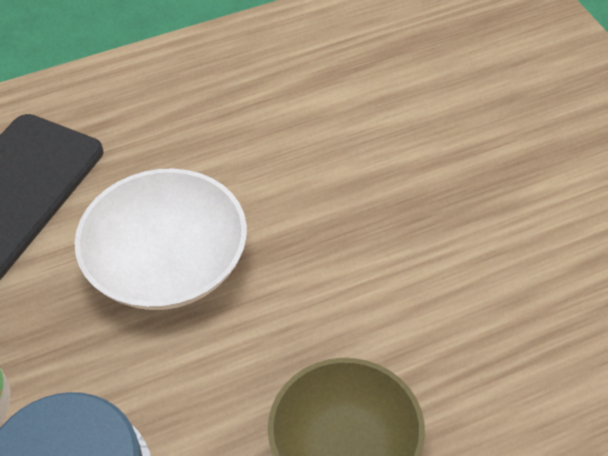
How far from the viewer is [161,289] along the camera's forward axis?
1.886 ft

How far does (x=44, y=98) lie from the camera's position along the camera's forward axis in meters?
0.680

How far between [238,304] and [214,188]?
0.242ft

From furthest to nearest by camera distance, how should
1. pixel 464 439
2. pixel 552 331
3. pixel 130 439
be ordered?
pixel 552 331 → pixel 464 439 → pixel 130 439

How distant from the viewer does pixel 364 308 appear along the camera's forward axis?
1.865 feet

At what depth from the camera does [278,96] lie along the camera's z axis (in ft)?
2.217

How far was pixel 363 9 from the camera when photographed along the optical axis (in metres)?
0.729

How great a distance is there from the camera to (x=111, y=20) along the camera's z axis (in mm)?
1678

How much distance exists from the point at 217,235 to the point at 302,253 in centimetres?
5.4

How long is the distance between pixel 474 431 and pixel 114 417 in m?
0.221

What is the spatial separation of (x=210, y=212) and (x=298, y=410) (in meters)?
0.145

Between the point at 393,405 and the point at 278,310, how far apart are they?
0.095 m

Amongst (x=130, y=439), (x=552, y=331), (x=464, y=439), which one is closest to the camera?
(x=130, y=439)

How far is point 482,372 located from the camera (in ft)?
1.775

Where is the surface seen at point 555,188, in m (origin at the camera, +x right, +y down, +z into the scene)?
(0.161, -0.025, 0.620)

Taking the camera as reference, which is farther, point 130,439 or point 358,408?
point 358,408

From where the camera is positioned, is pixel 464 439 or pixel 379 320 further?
pixel 379 320

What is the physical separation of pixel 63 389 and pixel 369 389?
171mm

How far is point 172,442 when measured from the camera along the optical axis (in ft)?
1.705

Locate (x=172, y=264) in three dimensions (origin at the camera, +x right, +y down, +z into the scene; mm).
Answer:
(-80, 22, 586)

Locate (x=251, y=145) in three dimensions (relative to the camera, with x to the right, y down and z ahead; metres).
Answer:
(-0.035, -0.055, 0.648)

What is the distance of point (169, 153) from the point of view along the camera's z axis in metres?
0.646
